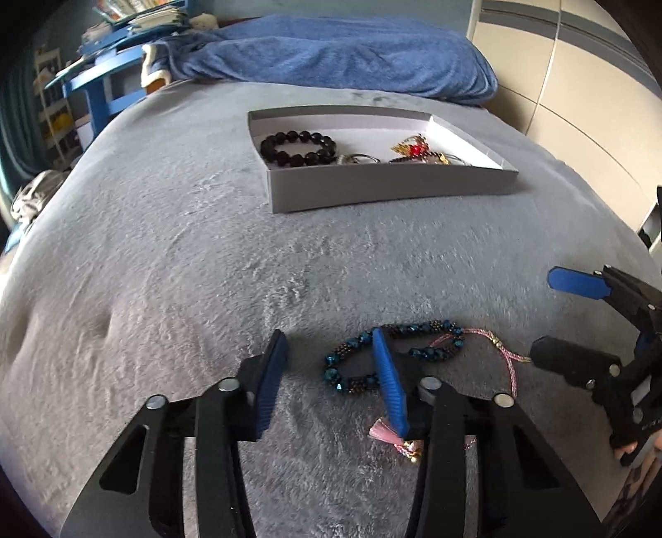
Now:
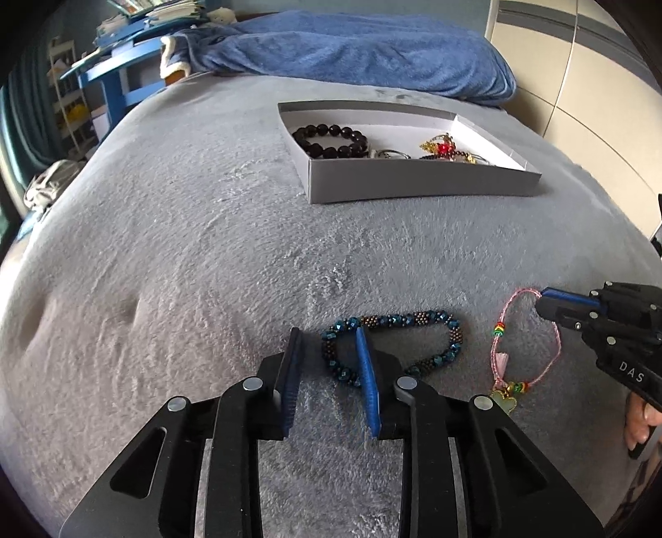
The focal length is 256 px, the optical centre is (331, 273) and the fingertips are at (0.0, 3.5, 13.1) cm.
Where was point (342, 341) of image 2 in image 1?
[298, 350]
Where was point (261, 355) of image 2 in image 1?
[219, 364]
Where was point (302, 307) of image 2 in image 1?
[259, 318]
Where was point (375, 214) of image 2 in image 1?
[338, 221]
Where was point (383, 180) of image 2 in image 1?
[348, 186]
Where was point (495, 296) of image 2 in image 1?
[464, 301]
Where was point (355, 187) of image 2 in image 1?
[318, 195]
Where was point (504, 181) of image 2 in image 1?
[478, 180]
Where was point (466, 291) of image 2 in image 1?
[431, 297]
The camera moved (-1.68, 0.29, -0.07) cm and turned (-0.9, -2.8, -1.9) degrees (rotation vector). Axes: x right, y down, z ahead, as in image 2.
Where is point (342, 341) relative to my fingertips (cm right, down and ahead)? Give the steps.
Same point in image 1: (298, 350)
Lens distortion: small
Without the rotation = (298, 350) rotated by (0.9, 2.8, 1.9) degrees = (308, 344)
Parallax in x = 308 − 342 = -34 px
Pixels from centre = 308 − 331 = -23 px
Depth = (focal length × move right − pixels from centre × move ahead) ÷ parallax = (256 × (-1.68) − (-23) × (-0.07)) ÷ (-34) = (-430.08 − 1.61) ÷ (-34) = -431.69 ÷ (-34) = 12.7 cm
Right of the camera = (x − centre x) × depth ÷ focal length = (342 − 331) × 12.7 ÷ 256 = 0.5 cm
Down from the camera = (y − centre y) × depth ÷ focal length = (341 − 273) × 12.7 ÷ 256 = 3.4 cm
Offset = (right, down, depth) − fingertips = (0.5, 3.4, 12.7) − (0.0, 3.5, 13.1) = (0.5, -0.1, -0.4) cm
Is that point where the fingertips would close? yes
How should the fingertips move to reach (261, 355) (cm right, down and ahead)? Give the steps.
Same point in image 1: (219, 364)
Lens distortion: too large to triangulate
Depth ≈ 11.1 cm
Right of the camera ≈ -3.2 cm
Down from the camera ≈ 3.8 cm
Offset = (right, down, depth) − fingertips = (-3.2, 3.8, 11.1) − (0.0, 3.5, 13.1) = (-3.2, 0.3, -2.0) cm
Is that point where the fingertips would close? maybe
